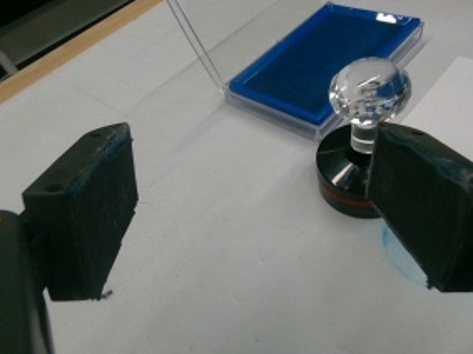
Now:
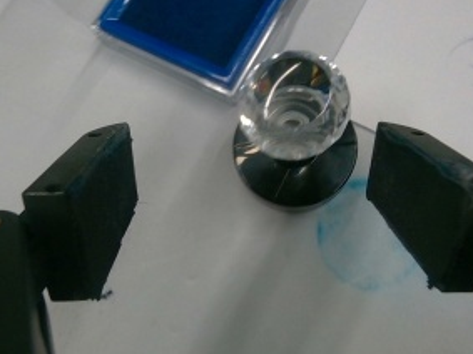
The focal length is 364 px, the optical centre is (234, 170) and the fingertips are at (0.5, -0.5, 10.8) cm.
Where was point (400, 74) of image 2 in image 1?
[460, 130]
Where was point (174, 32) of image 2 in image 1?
[282, 92]
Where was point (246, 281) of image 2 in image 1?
[311, 267]
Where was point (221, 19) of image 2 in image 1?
[318, 86]
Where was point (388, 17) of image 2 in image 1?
[450, 96]
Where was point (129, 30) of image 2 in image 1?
[249, 91]
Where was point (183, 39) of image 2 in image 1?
[288, 96]
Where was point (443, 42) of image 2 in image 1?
out of view
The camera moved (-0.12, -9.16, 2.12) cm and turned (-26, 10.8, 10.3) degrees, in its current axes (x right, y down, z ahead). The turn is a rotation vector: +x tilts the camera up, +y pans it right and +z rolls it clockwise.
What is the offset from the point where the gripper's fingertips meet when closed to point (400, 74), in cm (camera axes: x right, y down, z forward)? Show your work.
In image 1: (460, 130)
Lens distortion: small
Without the rotation = (460, 130) rotated by (26, -10.8, -10.3) degrees = (379, -86)
Parallax in y = -86 - 74 = -160 px
Pixels from centre = -86 - 170 = -256 px
Depth = (focal length * move down - pixels from centre * move ahead) / parallax = (364 * (-9.16) - (-256) * 2.12) / (-160) = (-3334.24 - (-542.72)) / (-160) = -2791.52 / (-160) = 17.4 cm
Right of the camera = (x - centre x) * depth / focal length = (400 - 234) * 17.4 / 364 = 7.9 cm
Down from the camera = (y - centre y) * depth / focal length = (74 - 170) * 17.4 / 364 = -4.6 cm
From the fingertips = (right, down, depth) - fingertips = (7.9, -4.6, 17.4) - (0.5, -0.5, 10.8) = (7.4, -4.1, 6.6) cm
Between the fingers? no
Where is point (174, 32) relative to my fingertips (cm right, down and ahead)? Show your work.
In image 1: (282, 92)
Lens distortion: small
Without the rotation = (282, 92) rotated by (26, -10.8, -10.3) degrees = (180, -117)
Parallax in y = -117 - 32 = -149 px
Pixels from centre = -117 - 170 = -287 px
Depth = (focal length * move down - pixels from centre * move ahead) / parallax = (364 * (-9.16) - (-287) * 2.12) / (-149) = (-3334.24 - (-608.44)) / (-149) = -2725.8 / (-149) = 18.3 cm
Right of the camera = (x - centre x) * depth / focal length = (174 - 234) * 18.3 / 364 = -3.0 cm
Down from the camera = (y - centre y) * depth / focal length = (32 - 170) * 18.3 / 364 = -6.9 cm
From the fingertips = (right, down, depth) - fingertips = (-3.0, -6.9, 18.3) - (0.5, -0.5, 10.8) = (-3.5, -6.4, 7.5) cm
Between the fingers? no
